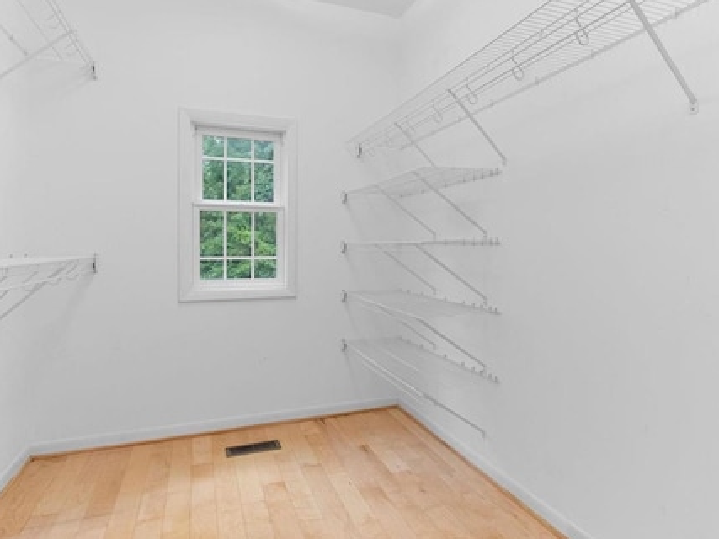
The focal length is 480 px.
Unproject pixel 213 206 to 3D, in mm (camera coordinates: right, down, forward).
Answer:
(-874, -390, 3080)

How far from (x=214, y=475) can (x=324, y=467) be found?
0.53 metres

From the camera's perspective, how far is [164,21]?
2.90m

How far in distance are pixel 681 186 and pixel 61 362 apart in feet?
10.0

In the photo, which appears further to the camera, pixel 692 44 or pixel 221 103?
pixel 221 103

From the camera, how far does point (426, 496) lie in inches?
85.6

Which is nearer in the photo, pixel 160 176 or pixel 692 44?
pixel 692 44

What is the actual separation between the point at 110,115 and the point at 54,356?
4.42 ft

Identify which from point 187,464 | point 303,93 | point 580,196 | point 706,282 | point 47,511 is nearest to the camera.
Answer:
point 706,282

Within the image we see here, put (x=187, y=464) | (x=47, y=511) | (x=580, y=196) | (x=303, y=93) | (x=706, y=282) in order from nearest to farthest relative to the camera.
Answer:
(x=706, y=282) < (x=580, y=196) < (x=47, y=511) < (x=187, y=464) < (x=303, y=93)

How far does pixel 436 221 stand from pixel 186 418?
1.89 metres

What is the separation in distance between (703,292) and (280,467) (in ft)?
6.86

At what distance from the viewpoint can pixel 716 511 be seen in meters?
1.24

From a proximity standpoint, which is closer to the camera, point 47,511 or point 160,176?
point 47,511

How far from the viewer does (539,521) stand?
191cm

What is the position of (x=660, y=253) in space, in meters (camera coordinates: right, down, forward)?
(0.93, -0.05, 1.38)

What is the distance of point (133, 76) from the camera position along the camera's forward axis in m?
2.87

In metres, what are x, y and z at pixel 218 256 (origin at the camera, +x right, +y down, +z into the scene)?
(-0.86, -0.08, 3.17)

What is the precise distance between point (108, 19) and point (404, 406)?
2.91 m

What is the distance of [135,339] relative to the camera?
2935 millimetres

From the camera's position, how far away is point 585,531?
1.71 metres

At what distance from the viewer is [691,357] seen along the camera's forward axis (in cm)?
129

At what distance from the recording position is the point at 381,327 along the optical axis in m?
3.34
